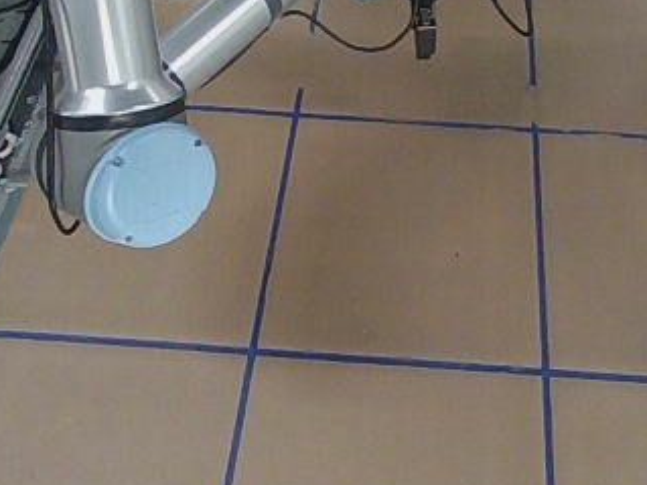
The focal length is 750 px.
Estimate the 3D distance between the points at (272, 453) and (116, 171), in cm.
49.7
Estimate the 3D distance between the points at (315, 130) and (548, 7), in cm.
50.8
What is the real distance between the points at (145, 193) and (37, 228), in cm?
58.3
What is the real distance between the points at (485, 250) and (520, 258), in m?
0.05
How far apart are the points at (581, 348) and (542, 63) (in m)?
0.51
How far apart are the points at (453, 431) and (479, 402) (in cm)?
5.0
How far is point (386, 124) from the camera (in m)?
1.24
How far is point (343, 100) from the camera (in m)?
1.27
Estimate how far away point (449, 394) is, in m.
0.99
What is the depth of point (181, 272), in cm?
108.8
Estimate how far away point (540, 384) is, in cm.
99.8
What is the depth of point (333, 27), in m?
1.34
